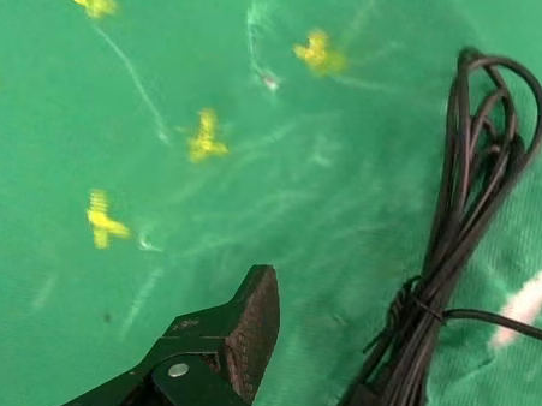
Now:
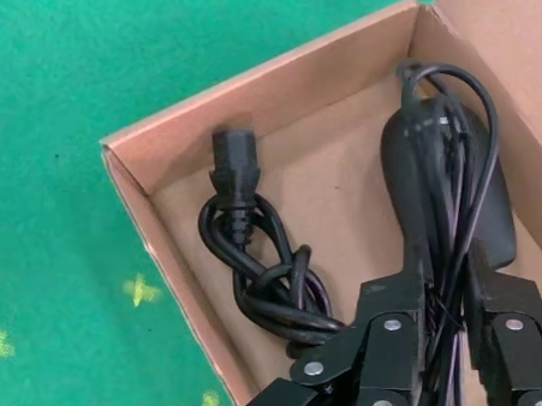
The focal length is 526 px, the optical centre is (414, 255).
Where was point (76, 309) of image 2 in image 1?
out of view
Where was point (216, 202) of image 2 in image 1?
out of view
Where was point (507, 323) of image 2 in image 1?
on the gripper
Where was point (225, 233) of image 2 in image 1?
out of view
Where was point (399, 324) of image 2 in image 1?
on the gripper
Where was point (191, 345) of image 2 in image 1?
out of view
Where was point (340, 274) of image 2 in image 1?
out of view
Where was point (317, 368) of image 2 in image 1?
on the gripper
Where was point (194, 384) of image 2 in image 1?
out of view
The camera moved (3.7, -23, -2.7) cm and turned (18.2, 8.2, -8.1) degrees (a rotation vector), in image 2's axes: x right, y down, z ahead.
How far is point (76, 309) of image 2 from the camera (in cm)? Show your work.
In image 1: out of view, so can't triangulate
Estimated depth: about 25.0 cm
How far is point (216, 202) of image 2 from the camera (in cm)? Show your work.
In image 1: out of view, so can't triangulate
Estimated depth: about 26.3 cm
